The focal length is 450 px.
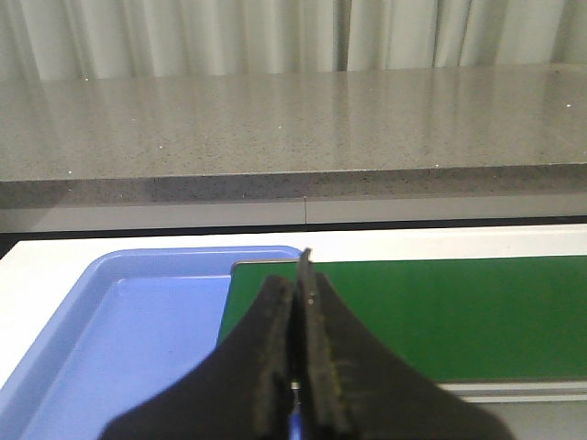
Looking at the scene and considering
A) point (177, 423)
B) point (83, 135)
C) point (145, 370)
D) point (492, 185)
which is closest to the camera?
point (177, 423)

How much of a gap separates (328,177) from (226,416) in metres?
0.55

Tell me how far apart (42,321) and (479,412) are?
53.8 centimetres

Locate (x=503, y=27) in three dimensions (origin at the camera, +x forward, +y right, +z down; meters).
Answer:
(1.180, 0.543, -0.447)

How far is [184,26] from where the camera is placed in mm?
1180

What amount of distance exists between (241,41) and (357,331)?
119.9 centimetres

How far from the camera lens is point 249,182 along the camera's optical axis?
0.61 metres

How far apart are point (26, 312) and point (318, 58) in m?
0.93

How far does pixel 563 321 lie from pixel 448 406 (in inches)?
14.73

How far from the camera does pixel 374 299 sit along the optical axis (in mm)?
408

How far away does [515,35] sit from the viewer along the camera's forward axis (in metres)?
1.18

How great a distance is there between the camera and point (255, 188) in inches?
24.20

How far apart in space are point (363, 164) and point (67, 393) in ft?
1.41

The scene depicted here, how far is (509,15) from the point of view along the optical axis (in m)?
1.16

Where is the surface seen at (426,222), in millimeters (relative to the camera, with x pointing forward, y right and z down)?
(645, 188, 32)

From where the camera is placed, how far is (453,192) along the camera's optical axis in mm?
615

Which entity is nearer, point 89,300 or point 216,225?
point 89,300

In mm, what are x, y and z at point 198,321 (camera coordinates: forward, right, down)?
(483, -102, 130)

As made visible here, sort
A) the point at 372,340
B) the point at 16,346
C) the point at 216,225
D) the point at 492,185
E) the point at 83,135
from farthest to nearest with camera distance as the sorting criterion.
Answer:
1. the point at 83,135
2. the point at 216,225
3. the point at 492,185
4. the point at 16,346
5. the point at 372,340

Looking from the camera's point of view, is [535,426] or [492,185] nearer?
[535,426]

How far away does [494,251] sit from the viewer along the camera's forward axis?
583 mm

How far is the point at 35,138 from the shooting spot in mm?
763

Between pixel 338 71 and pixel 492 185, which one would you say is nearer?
pixel 492 185
